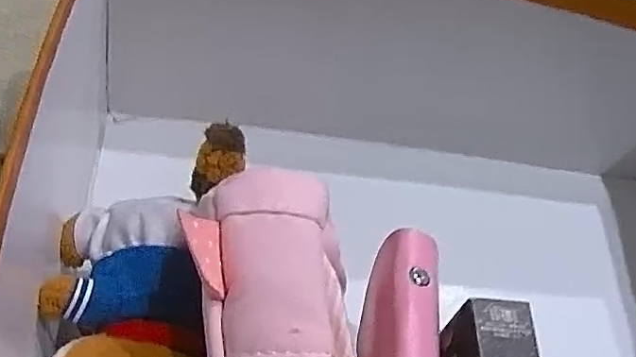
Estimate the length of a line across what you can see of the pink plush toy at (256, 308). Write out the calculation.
Physical size ≈ 3.7 cm
Opposite edges: (204, 319), (343, 290)
Apparent size = √((343 − 204)² + (319 − 290)²) = 142 px
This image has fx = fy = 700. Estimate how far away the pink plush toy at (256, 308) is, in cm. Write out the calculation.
Depth = focal length × physical size / apparent size = 700 × 3.7 / 142 = 18.2 cm
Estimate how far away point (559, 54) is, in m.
0.294
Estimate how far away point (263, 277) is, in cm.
17.6
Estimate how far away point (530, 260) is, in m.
0.326
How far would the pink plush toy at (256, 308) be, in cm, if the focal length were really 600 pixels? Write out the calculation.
Depth = focal length × physical size / apparent size = 600 × 3.7 / 142 = 15.6 cm
